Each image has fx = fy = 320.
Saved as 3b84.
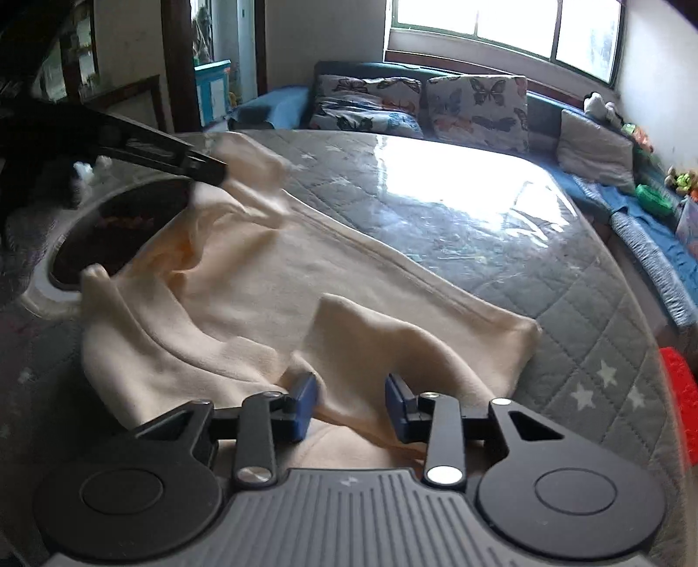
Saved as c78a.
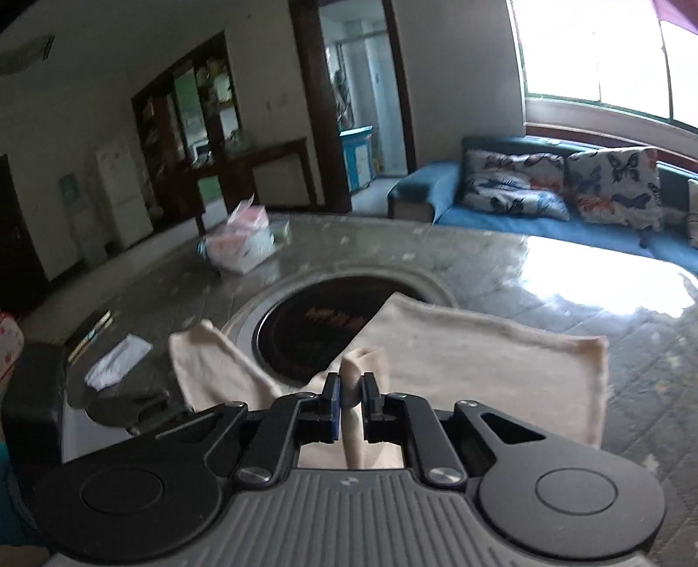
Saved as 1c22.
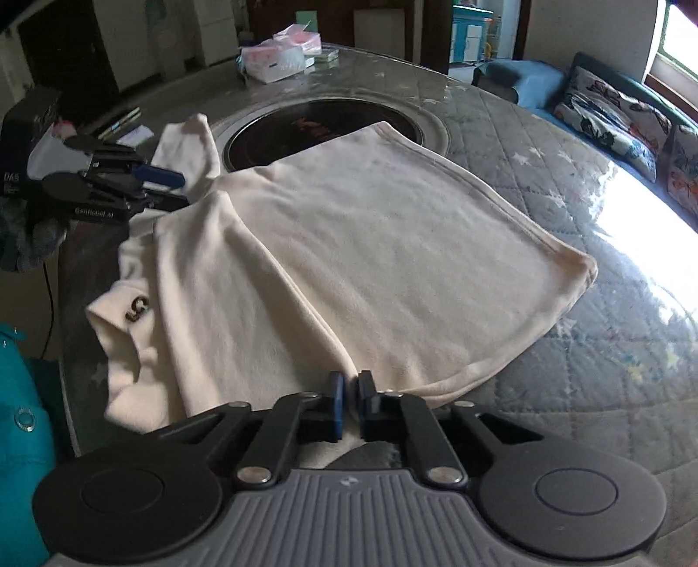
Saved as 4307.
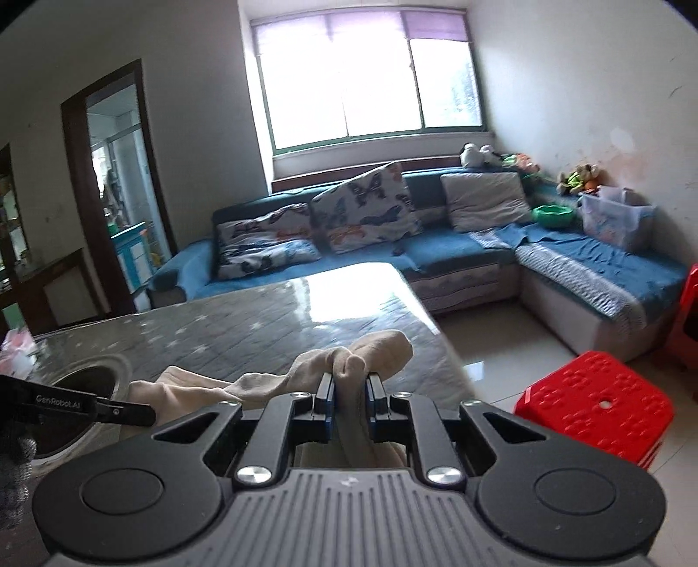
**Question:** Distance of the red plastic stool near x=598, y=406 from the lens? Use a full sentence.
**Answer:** As far as I can tell, the red plastic stool near x=598, y=406 is 44.8 centimeters from the camera.

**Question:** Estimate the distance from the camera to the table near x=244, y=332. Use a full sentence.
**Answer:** The camera sees the table near x=244, y=332 at a depth of 50.4 centimeters.

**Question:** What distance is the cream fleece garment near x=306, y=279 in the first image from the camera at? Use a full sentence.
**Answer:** The cream fleece garment near x=306, y=279 in the first image appears at a camera distance of 24.7 centimeters.

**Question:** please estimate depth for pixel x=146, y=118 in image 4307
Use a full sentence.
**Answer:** The camera sees pixel x=146, y=118 in image 4307 at a depth of 174.4 centimeters.

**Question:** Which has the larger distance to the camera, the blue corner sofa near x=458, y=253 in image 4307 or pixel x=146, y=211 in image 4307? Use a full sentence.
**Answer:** Of the blue corner sofa near x=458, y=253 in image 4307 and pixel x=146, y=211 in image 4307, the one farther from the camera is pixel x=146, y=211 in image 4307.

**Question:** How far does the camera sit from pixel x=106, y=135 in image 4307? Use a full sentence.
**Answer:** Seen from the camera, pixel x=106, y=135 in image 4307 lies at a depth of 299.0 centimeters.

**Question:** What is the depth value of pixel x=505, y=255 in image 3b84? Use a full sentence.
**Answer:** The distance between the lens and pixel x=505, y=255 in image 3b84 is 28.4 centimeters.

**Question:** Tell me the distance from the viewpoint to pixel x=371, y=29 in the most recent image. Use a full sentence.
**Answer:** Seen from the camera, pixel x=371, y=29 in the most recent image lies at a depth of 222.0 centimeters.

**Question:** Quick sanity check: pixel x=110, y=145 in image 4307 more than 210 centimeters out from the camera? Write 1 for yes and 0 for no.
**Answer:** 1

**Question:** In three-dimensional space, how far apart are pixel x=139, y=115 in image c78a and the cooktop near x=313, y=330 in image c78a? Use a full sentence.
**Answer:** A straight line from pixel x=139, y=115 in image c78a to the cooktop near x=313, y=330 in image c78a would be 510.1 centimeters long.

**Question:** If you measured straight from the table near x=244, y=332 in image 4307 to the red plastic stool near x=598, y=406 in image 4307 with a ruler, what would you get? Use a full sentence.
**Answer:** The direct distance between the table near x=244, y=332 in image 4307 and the red plastic stool near x=598, y=406 in image 4307 works out to 65.2 centimeters.

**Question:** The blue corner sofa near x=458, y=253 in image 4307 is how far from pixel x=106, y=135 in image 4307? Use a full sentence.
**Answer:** The distance of pixel x=106, y=135 in image 4307 from the blue corner sofa near x=458, y=253 in image 4307 is about 451.9 centimeters.

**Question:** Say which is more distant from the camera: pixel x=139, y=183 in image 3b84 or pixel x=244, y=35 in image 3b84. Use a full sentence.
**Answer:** Of the pair pixel x=139, y=183 in image 3b84 and pixel x=244, y=35 in image 3b84, the one farther out is pixel x=244, y=35 in image 3b84.

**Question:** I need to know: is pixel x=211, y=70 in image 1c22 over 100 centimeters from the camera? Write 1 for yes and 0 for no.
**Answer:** 0

